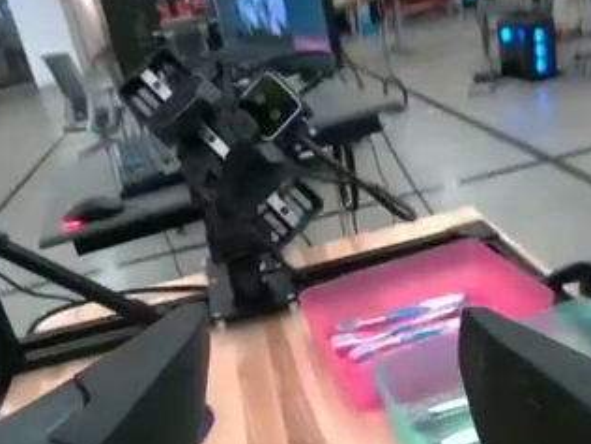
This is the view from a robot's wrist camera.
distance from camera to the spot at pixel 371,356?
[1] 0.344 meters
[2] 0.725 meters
[2] 0.725 meters
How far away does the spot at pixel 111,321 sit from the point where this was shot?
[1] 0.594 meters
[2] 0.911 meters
[2] 0.911 meters
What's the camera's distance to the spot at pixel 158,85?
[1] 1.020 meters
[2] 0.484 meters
[2] 0.484 meters
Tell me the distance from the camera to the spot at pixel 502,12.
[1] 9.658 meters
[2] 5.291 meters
[2] 5.291 meters
